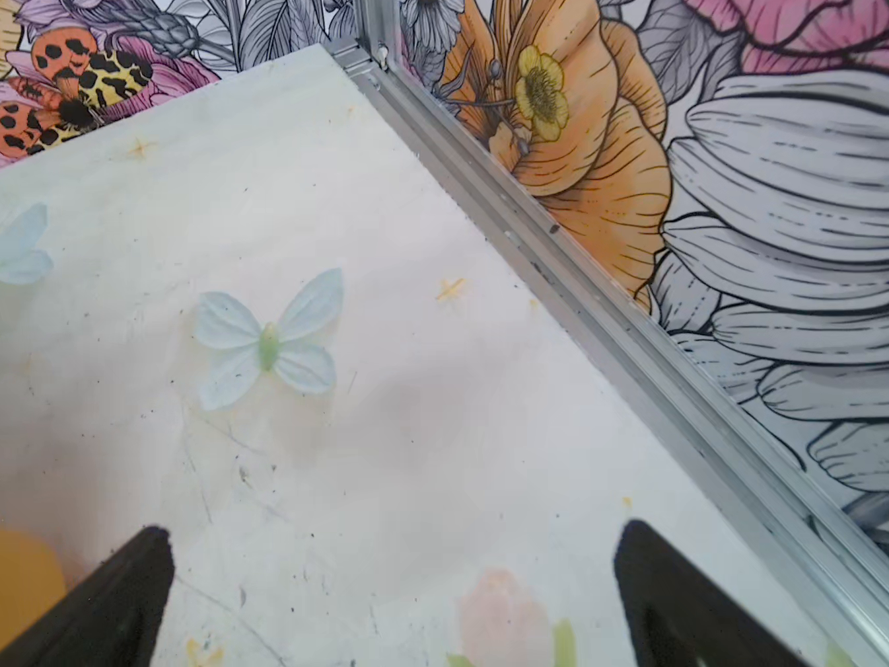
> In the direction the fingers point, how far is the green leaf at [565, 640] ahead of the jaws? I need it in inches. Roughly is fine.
~2 inches
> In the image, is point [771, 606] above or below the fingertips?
Below
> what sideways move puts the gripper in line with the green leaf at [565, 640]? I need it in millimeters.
Right: 78 millimeters
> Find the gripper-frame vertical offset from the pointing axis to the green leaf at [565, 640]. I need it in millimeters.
Down: 131 millimeters
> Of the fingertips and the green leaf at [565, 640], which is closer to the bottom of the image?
The green leaf at [565, 640]
